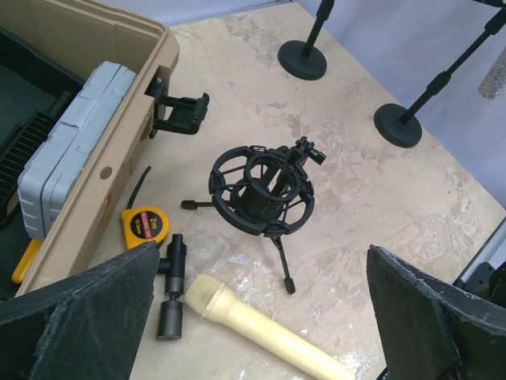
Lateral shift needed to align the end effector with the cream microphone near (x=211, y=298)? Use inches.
Just about 2.9 inches to the left.
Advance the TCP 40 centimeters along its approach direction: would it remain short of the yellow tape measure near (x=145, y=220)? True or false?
false
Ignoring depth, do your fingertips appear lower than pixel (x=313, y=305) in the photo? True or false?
False.
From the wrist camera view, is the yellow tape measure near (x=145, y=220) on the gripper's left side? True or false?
true
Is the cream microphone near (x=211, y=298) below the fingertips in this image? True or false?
True.
